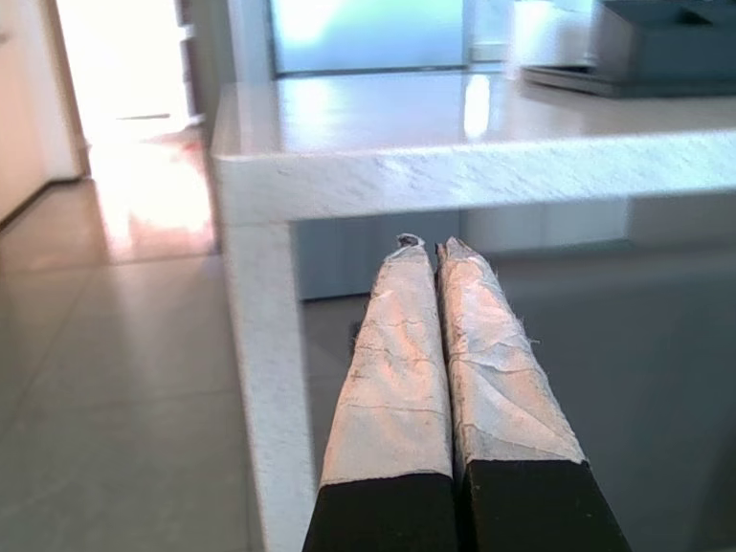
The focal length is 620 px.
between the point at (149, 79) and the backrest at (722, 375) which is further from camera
The point at (149, 79).
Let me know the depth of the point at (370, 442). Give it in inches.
Roughly 3.5 in.
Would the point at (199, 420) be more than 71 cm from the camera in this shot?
Yes.
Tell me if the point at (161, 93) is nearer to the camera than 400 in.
Yes.
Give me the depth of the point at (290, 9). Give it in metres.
Roughly 1.895 m.
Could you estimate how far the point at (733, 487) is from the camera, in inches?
Roughly 17.4 in.
